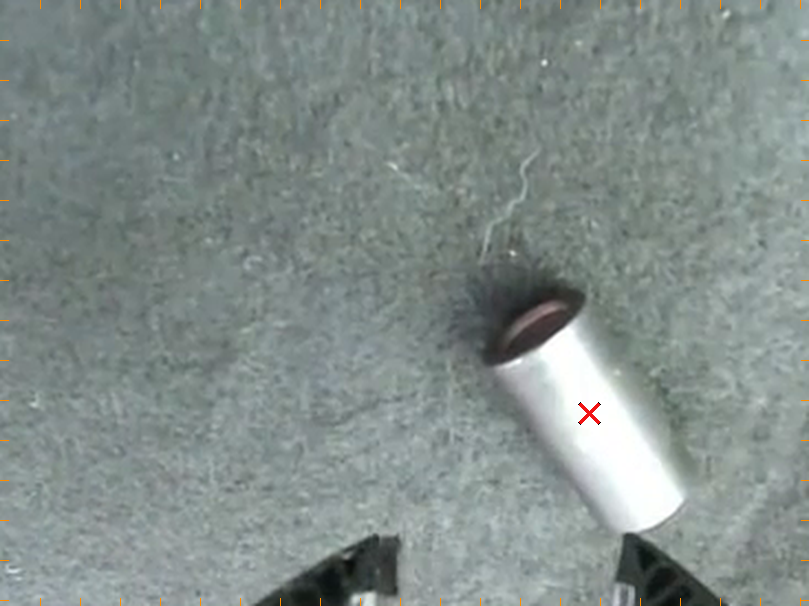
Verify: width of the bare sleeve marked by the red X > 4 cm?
no
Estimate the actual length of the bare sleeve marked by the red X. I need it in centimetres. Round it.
4 cm
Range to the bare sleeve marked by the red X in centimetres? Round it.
15 cm
